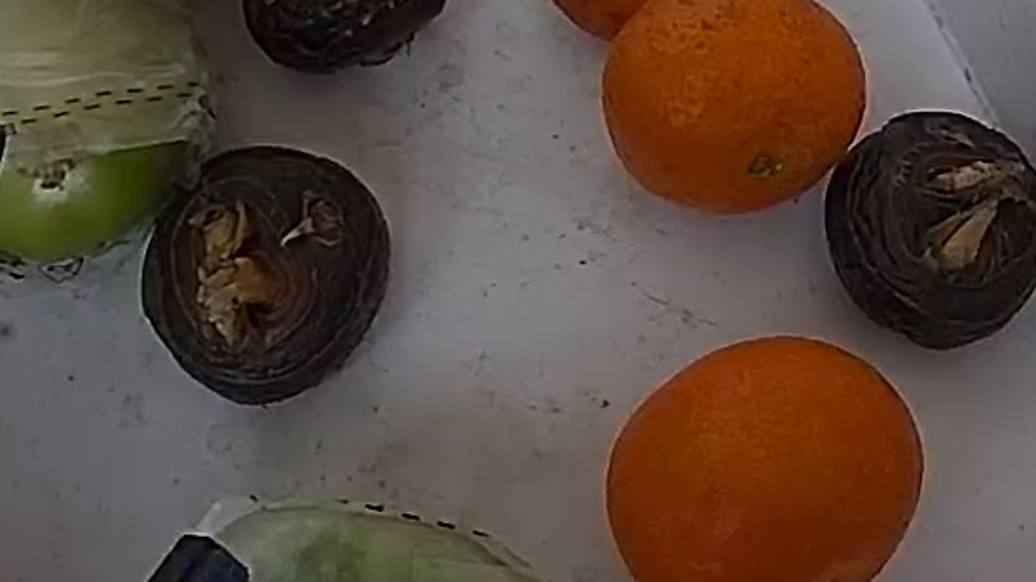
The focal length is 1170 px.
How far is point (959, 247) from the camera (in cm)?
17.8
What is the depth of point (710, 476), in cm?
15.2
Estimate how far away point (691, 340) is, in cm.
19.3
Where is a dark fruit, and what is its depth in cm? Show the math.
Pixel: (938, 209)
Endpoints: (857, 145), (1019, 308)
Size in the image = √((1019 − 857)² + (308 − 145)²) = 230 px
Physical size ≈ 3.7 cm
Depth = focal length × physical size / size in the image = 1170 × 3.7 / 230 = 18.8 cm
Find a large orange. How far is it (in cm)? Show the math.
Pixel: (769, 474)
Endpoints: (627, 564), (904, 406)
Size in the image = √((904 − 627)² + (564 − 406)²) = 319 px
Physical size ≈ 4.3 cm
Depth = focal length × physical size / size in the image = 1170 × 4.3 / 319 = 15.8 cm
